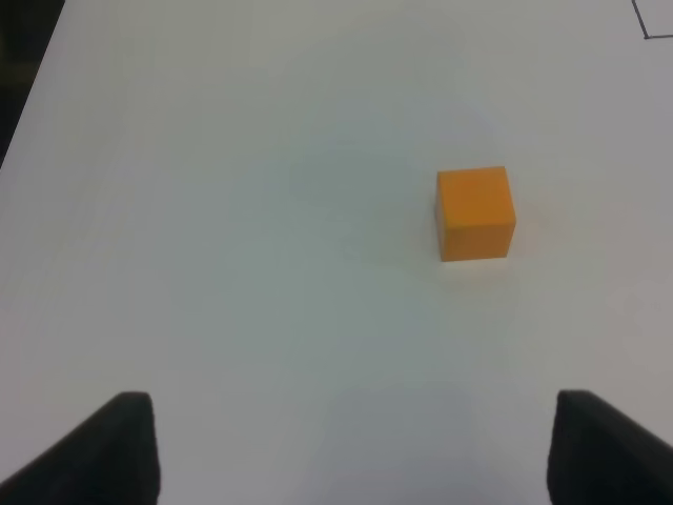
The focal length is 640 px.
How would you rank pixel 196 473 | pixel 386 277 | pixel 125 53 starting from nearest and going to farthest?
pixel 196 473 → pixel 386 277 → pixel 125 53

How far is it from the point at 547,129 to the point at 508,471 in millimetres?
231

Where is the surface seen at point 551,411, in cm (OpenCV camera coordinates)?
(11.5, 8.7, 34.3)

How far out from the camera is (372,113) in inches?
18.19

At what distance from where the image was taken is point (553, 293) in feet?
1.24

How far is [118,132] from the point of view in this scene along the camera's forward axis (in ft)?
1.55

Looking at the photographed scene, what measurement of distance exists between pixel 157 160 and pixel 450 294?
0.23m

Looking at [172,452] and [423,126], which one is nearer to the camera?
[172,452]

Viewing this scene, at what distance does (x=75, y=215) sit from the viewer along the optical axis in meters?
0.44

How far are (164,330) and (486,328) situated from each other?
192mm

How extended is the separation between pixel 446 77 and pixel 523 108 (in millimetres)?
61

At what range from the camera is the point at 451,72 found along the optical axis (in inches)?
18.72

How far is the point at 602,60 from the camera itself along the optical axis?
0.47m

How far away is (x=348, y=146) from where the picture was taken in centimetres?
44.8

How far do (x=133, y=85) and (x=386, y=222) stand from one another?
233 millimetres

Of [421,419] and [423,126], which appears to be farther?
[423,126]

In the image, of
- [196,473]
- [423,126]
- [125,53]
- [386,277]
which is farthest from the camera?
[125,53]

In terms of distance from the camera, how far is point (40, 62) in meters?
0.52

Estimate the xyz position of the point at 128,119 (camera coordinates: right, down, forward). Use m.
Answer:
(-0.154, -0.096, 0.479)

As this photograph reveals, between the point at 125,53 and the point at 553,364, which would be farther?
the point at 125,53

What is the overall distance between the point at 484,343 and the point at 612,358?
0.226ft

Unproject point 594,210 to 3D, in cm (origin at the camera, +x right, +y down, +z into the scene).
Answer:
(16.3, -2.4, 40.5)

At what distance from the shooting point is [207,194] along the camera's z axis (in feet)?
1.44
